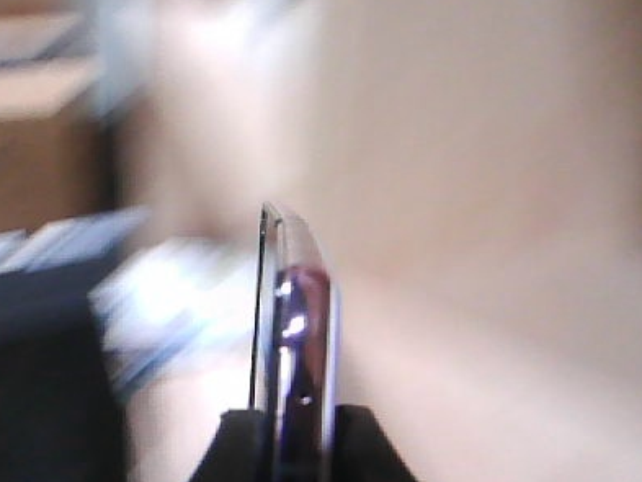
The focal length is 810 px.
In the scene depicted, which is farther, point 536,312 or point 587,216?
point 587,216

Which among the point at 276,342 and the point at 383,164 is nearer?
the point at 276,342

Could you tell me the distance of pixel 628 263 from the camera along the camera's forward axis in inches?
17.47

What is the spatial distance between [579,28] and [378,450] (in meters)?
0.33

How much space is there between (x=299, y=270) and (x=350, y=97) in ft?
0.85

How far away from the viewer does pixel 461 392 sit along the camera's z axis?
1.112 ft

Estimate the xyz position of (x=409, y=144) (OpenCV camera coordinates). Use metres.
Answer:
(0.041, -0.045, 0.380)

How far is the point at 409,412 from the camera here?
32.7 cm

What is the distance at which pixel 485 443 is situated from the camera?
312mm

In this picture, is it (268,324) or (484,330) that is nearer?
(268,324)

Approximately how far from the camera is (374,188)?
38.5 centimetres

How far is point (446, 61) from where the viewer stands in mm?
365

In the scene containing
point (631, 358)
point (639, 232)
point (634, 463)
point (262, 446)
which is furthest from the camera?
point (639, 232)

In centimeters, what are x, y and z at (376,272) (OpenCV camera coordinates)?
(2.8, 1.6, 41.0)

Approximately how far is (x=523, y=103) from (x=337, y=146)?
0.316 ft

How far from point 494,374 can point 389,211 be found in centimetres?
9.4

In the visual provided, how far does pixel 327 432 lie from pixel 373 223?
0.990ft

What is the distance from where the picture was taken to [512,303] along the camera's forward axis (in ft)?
1.32

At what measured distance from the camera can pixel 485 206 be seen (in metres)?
0.42

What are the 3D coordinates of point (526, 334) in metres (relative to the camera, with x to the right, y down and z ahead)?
(0.096, 0.044, 0.379)

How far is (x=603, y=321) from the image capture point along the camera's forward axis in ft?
1.29

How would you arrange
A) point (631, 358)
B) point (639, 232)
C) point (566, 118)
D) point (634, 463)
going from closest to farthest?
point (634, 463) → point (631, 358) → point (566, 118) → point (639, 232)

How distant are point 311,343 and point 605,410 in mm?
267
